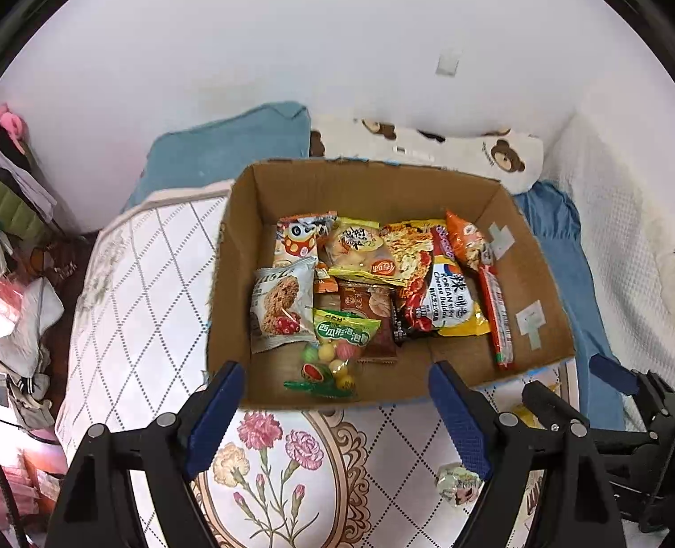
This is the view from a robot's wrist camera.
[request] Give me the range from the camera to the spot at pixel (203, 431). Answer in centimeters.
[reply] 7.0 centimeters.
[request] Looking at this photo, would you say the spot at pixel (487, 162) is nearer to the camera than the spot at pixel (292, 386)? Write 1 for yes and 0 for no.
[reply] 0
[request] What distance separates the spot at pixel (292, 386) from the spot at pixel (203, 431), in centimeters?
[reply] 18.5 centimeters.
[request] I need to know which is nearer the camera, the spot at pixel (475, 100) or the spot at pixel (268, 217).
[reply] The spot at pixel (268, 217).
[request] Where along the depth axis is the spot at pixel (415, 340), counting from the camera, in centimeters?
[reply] 29.0 centimeters.
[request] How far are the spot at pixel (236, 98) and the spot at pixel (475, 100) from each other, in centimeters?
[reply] 92.5 centimeters.
